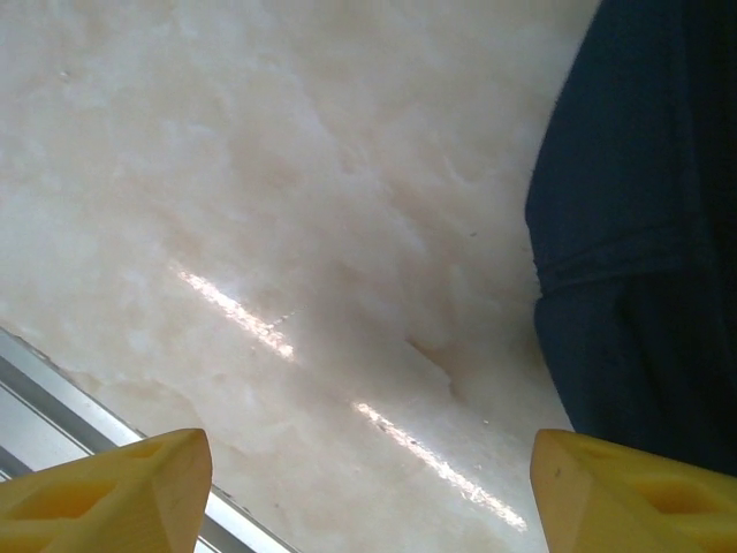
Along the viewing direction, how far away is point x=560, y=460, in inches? 3 inches
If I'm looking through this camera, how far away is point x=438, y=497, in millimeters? 149 millimeters
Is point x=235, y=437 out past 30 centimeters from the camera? No
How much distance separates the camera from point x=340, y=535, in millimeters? 155 millimeters
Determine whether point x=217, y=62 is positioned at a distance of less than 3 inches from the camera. No
